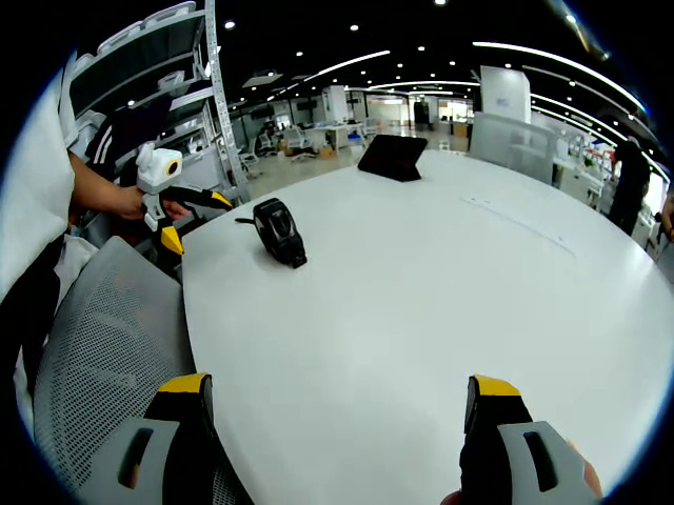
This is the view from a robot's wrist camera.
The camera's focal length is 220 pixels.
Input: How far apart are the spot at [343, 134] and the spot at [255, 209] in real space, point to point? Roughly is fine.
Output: roughly 181 inches
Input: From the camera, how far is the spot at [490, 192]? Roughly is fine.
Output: roughly 18 inches
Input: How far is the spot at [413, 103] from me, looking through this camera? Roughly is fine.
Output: roughly 183 inches
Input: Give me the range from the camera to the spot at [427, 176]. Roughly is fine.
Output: roughly 23 inches
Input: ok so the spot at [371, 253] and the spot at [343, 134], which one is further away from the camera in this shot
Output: the spot at [343, 134]
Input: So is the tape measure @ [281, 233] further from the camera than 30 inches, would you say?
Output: no
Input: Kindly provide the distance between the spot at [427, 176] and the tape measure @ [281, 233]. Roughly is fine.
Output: roughly 19 inches
